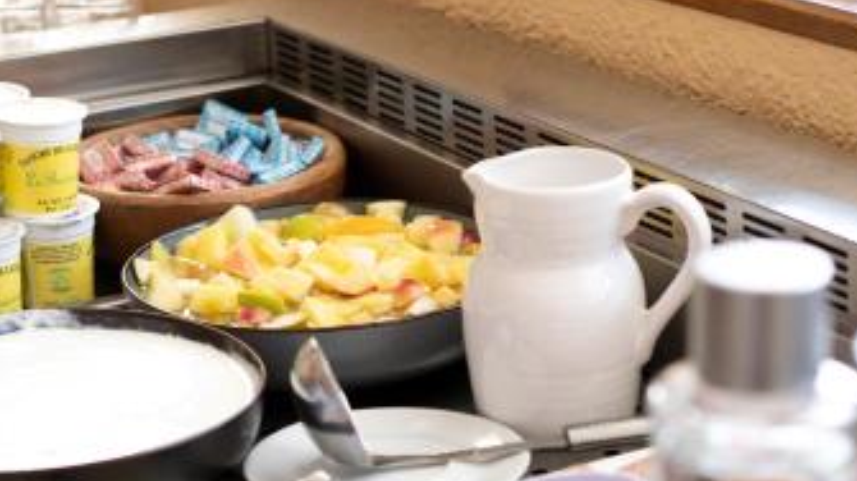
Before I pick it up, is the white ceramic pitcher wider than 0.38 m? Return a boolean. Answer: False
If I'm looking through this camera, how far away is the white ceramic pitcher? No need to be exact. Answer: It's about 1.7 m away.
